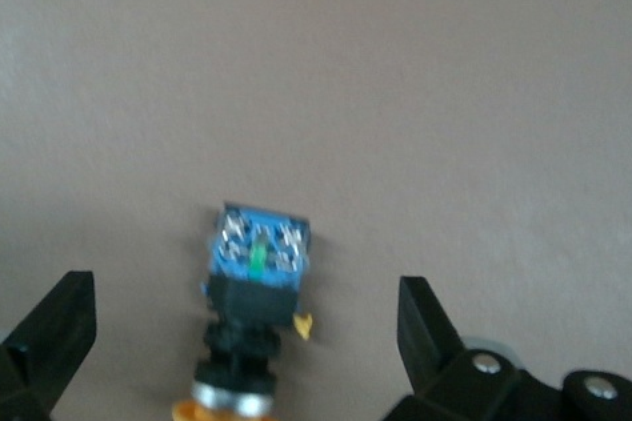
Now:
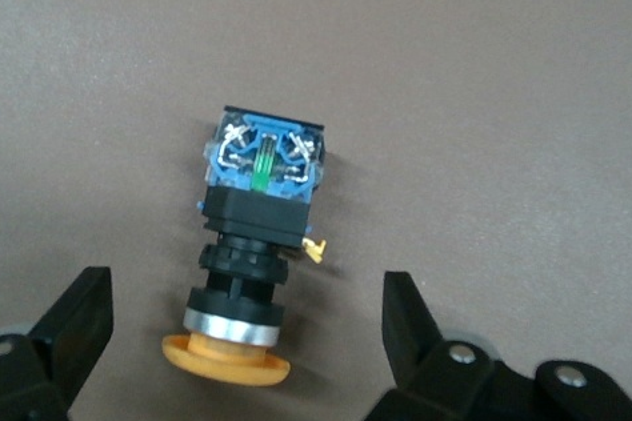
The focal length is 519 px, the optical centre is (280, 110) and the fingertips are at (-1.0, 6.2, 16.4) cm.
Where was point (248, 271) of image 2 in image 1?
[246, 349]
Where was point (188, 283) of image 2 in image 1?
[194, 359]
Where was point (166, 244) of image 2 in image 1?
[174, 323]
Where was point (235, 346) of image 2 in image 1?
[235, 414]
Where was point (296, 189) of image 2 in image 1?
[287, 277]
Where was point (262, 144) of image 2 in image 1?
[256, 236]
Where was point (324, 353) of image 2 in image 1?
[313, 416]
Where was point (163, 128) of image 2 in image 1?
[169, 214]
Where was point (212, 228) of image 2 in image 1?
[215, 312]
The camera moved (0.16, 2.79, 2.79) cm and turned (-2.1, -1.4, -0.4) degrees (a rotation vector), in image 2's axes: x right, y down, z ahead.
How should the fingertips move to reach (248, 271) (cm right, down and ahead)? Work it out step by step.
Same point in image 1: (246, 349)
Lens distortion: small
Without the rotation = (246, 349) rotated by (2.1, 1.4, 0.4) degrees = (258, 326)
Parallax in y = 326 - 271 = 55 px
Pixels from centre = 326 - 110 = 216 px
Depth = (focal length * move down - pixels from centre * move ahead) / parallax = (519 * 2.79 - 216 * 2.79) / 55 = (1448.01 - 602.64) / 55 = 845.37 / 55 = 15.4 cm
Right of the camera = (x - centre x) * depth / focal length = (248 - 280) * 15.4 / 519 = -0.9 cm
Down from the camera = (y - centre y) * depth / focal length = (271 - 110) * 15.4 / 519 = 4.8 cm
From the fingertips = (right, down, depth) - fingertips = (-0.9, 4.8, 15.4) - (-1.0, 6.2, 16.4) = (0.1, -1.4, -1.0) cm
Between the fingers? maybe
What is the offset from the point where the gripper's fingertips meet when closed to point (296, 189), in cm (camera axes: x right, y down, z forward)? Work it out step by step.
Same point in image 1: (287, 277)
Lens distortion: small
Without the rotation = (287, 277) rotated by (2.1, 1.4, 0.4) degrees = (298, 256)
Parallax in y = 256 - 189 = 67 px
Pixels from centre = 256 - 110 = 146 px
Depth = (focal length * move down - pixels from centre * move ahead) / parallax = (519 * 2.79 - 146 * 2.79) / 67 = (1448.01 - 407.34) / 67 = 1040.67 / 67 = 15.5 cm
Right of the camera = (x - centre x) * depth / focal length = (296 - 280) * 15.5 / 519 = 0.5 cm
Down from the camera = (y - centre y) * depth / focal length = (189 - 110) * 15.5 / 519 = 2.4 cm
From the fingertips = (right, down, depth) - fingertips = (0.5, 2.4, 15.5) - (-1.0, 6.2, 16.4) = (1.5, -3.8, -0.9) cm
Between the fingers? no
